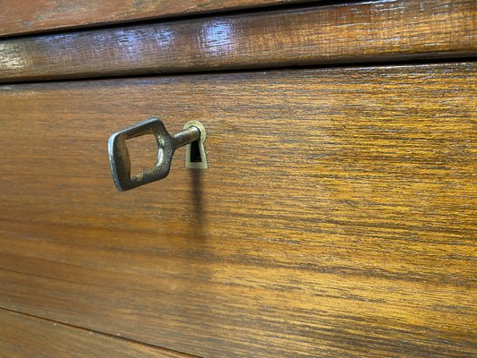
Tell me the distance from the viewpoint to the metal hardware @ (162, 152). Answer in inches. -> 13.0 in.
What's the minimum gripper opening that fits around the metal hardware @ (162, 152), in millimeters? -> 23 mm.
